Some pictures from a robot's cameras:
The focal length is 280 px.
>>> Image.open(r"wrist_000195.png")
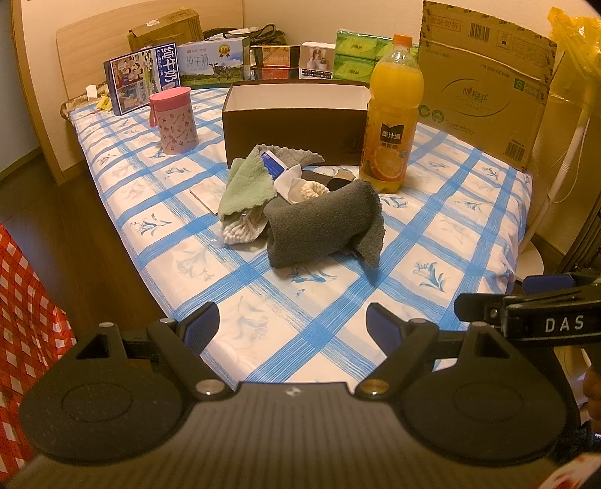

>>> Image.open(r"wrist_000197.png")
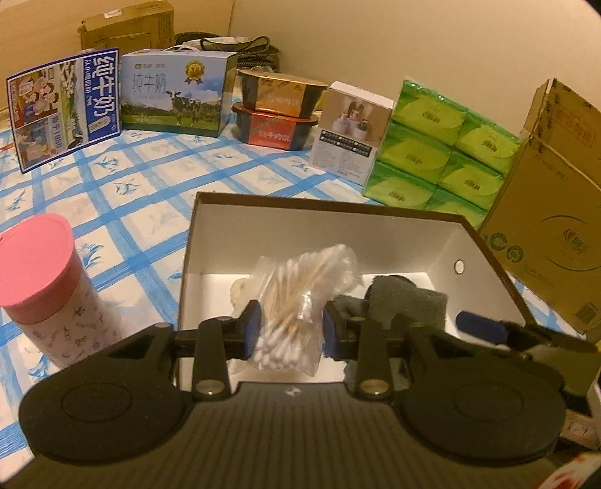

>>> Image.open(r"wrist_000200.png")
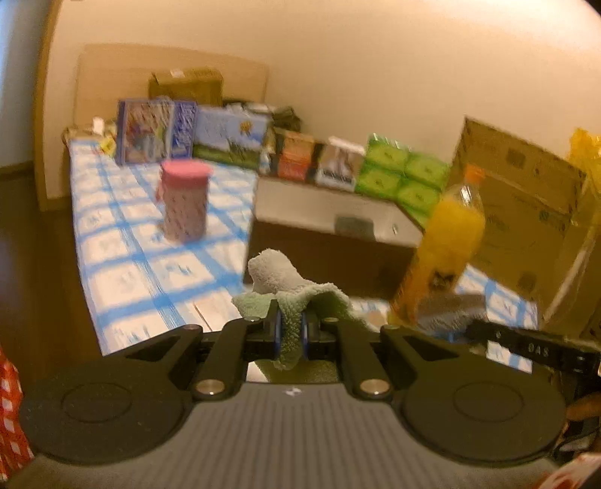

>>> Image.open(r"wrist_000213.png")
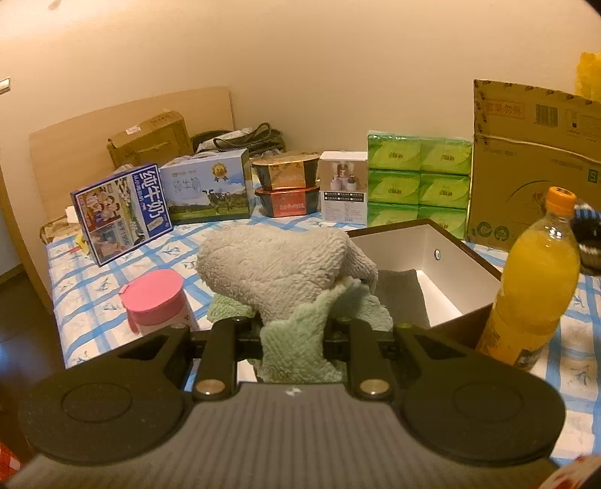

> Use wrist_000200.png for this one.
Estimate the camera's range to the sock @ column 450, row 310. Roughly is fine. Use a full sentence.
The estimated depth of the sock @ column 450, row 310 from the camera is 254 mm.
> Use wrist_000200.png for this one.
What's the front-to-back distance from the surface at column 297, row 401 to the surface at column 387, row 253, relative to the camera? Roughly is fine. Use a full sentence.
The additional distance from the camera to the surface at column 387, row 253, beyond the surface at column 297, row 401, is 368 mm.
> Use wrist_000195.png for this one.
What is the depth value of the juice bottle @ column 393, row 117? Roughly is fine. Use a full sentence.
The camera sees the juice bottle @ column 393, row 117 at a depth of 387 mm.
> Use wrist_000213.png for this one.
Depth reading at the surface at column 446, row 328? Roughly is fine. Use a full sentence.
The surface at column 446, row 328 is at a depth of 254 mm.
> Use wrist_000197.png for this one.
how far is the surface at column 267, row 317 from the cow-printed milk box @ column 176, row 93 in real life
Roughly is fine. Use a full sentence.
From the cow-printed milk box @ column 176, row 93 to the surface at column 267, row 317 it is 613 mm.
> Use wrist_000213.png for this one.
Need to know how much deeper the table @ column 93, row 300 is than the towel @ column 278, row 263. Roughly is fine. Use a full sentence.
The depth of the table @ column 93, row 300 minus the depth of the towel @ column 278, row 263 comes out to 405 mm.
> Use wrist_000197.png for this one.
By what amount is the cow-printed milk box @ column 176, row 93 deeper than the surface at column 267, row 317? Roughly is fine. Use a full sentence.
Along the optical axis, the cow-printed milk box @ column 176, row 93 is offset behind the surface at column 267, row 317 by 409 mm.
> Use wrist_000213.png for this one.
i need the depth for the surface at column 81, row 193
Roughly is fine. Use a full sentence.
The surface at column 81, row 193 sits 585 mm from the camera.
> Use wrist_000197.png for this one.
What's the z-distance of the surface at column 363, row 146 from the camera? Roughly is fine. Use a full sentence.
The estimated depth of the surface at column 363, row 146 from the camera is 537 mm.
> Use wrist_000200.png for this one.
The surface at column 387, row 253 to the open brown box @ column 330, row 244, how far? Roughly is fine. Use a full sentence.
The surface at column 387, row 253 and the open brown box @ column 330, row 244 are 94 mm apart.
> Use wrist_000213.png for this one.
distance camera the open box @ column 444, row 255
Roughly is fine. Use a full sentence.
In camera coordinates, the open box @ column 444, row 255 has a depth of 450 mm.
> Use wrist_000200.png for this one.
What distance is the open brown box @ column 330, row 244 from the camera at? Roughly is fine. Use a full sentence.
In camera coordinates, the open brown box @ column 330, row 244 has a depth of 408 mm.
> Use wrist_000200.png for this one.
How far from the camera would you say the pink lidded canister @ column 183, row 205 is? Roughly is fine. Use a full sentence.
The picture puts the pink lidded canister @ column 183, row 205 at a depth of 463 mm.
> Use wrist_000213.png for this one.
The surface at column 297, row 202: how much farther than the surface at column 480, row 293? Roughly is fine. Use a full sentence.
The distance from the camera to the surface at column 297, row 202 exceeds that to the surface at column 480, row 293 by 480 mm.
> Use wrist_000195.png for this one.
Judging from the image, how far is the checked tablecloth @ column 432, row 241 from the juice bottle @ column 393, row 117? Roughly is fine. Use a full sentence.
distance from the checked tablecloth @ column 432, row 241 to the juice bottle @ column 393, row 117 is roughly 201 mm
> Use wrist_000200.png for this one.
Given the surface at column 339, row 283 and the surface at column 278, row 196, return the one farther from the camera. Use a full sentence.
Measured from the camera, the farther of the surface at column 339, row 283 and the surface at column 278, row 196 is the surface at column 278, row 196.
